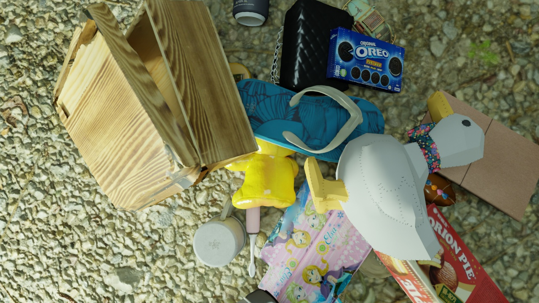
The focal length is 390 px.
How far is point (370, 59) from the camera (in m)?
0.639
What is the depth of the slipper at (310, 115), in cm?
61.6
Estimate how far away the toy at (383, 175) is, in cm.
57.1
